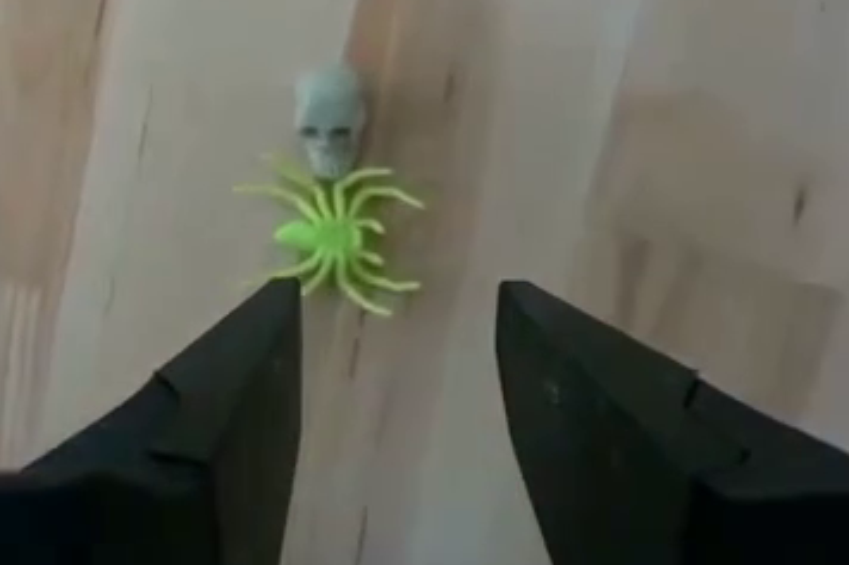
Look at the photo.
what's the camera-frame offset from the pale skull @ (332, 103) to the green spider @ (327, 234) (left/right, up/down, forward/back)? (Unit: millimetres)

1mm to the left, 23mm down, 4mm forward

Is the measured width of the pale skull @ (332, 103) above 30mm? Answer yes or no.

no

